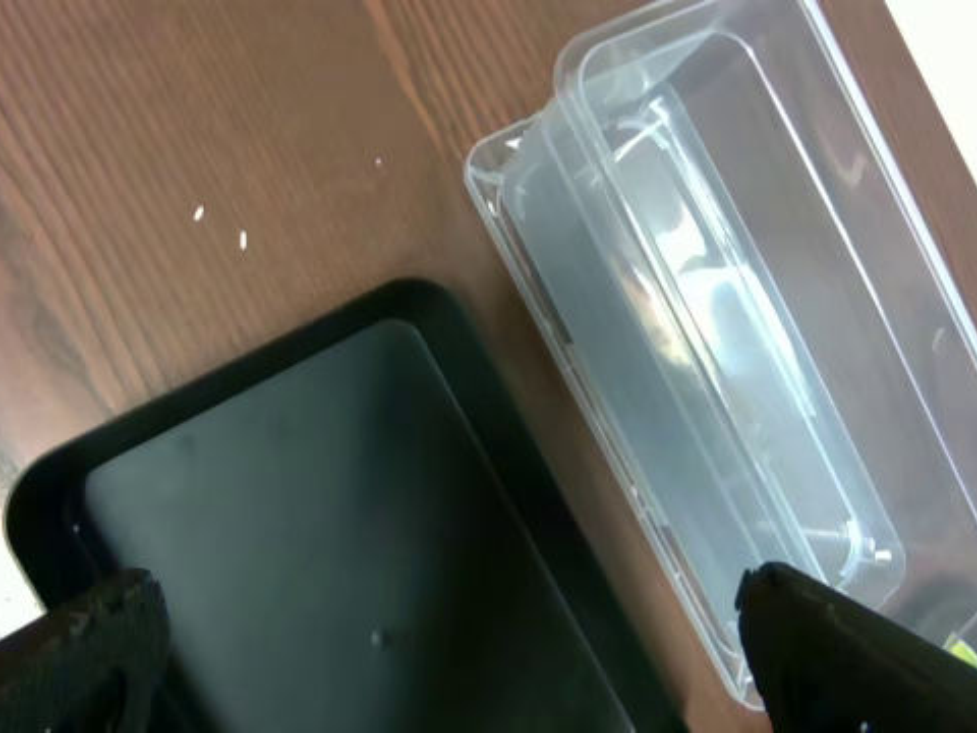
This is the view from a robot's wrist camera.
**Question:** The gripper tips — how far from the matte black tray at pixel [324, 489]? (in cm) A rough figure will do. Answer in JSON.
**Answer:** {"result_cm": 21}

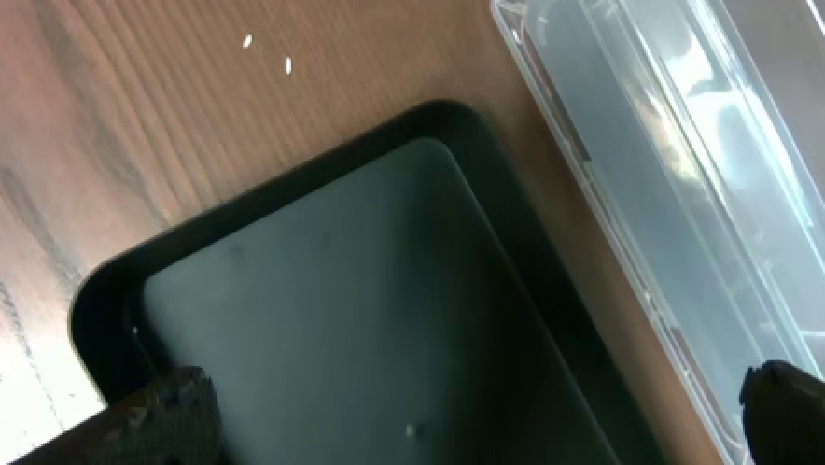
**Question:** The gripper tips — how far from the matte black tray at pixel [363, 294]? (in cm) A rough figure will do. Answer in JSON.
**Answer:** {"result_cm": 21}

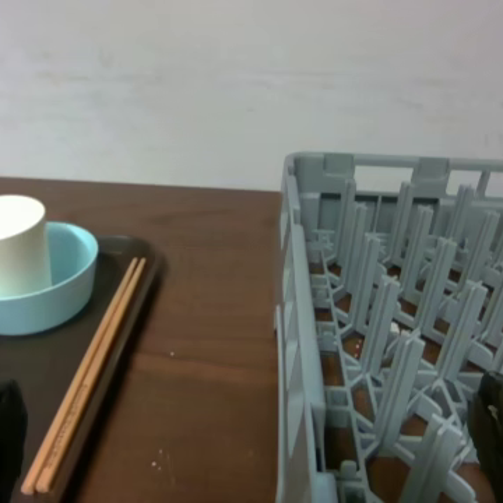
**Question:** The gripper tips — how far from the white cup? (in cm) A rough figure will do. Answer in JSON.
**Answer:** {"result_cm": 28}

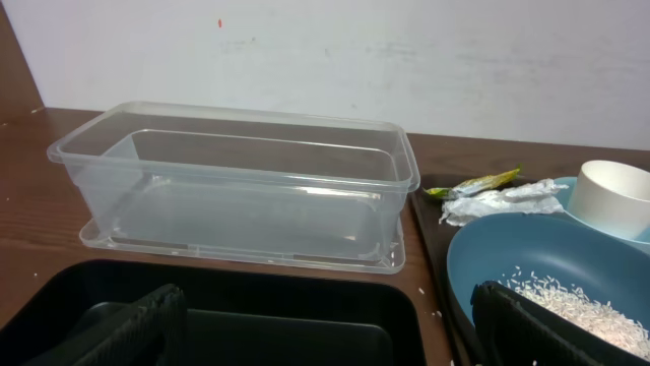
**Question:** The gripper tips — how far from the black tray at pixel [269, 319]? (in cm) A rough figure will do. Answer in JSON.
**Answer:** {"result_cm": 20}

